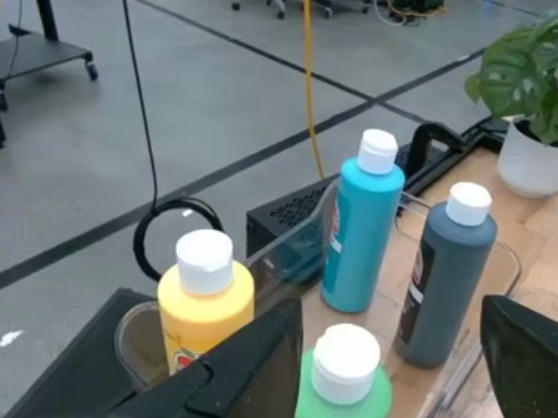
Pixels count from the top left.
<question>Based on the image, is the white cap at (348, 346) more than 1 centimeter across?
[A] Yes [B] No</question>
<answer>[A]</answer>
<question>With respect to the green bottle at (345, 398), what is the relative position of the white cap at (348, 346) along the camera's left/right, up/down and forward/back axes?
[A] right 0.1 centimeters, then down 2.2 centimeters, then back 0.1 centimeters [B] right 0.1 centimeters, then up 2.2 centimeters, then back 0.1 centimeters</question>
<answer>[B]</answer>
